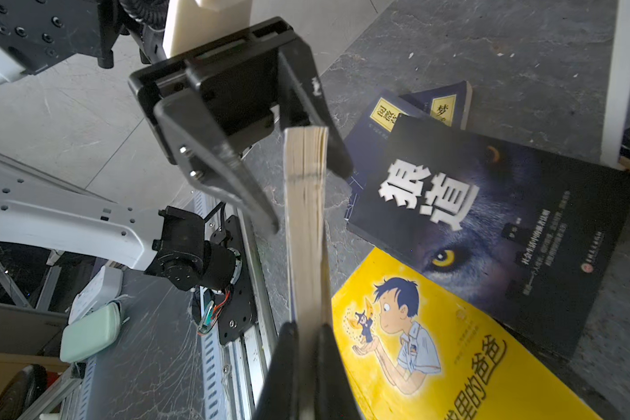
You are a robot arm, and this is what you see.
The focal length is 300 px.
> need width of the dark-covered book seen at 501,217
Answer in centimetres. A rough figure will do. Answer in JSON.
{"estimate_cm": 14}
